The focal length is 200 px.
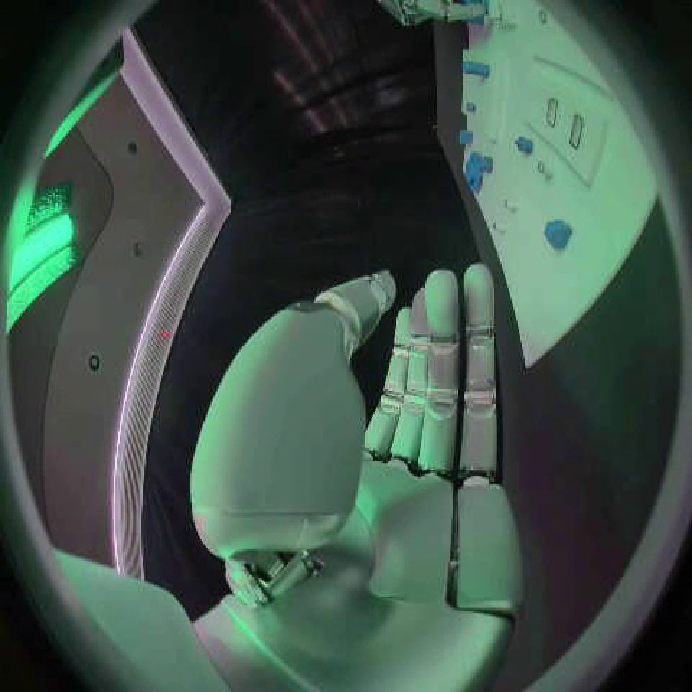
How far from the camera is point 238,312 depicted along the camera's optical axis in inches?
38.76

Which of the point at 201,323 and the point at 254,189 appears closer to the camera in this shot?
the point at 201,323

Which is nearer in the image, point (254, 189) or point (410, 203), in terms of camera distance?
point (410, 203)

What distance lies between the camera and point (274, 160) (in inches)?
52.27

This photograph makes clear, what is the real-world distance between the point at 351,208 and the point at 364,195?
0.350 ft

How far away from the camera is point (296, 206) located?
45.33 inches

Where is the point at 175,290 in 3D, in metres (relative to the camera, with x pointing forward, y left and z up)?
(1.045, 1.217, 0.314)

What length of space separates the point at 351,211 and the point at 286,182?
72.7 cm

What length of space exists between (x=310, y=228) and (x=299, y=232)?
7.3cm

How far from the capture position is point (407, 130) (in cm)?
108.6

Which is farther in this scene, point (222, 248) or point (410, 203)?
point (222, 248)

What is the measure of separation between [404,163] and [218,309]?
1.35m

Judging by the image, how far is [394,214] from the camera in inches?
35.87

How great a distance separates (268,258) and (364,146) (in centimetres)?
96.3

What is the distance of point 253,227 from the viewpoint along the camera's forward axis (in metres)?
1.23

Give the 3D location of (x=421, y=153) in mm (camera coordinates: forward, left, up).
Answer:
(1003, -468, 1003)

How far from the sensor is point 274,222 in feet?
3.81

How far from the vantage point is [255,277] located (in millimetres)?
1033

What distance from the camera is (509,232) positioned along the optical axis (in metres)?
0.21

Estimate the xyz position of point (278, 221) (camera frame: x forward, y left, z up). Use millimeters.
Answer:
(1151, 460, 656)

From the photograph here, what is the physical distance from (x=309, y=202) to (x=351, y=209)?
32.0 centimetres
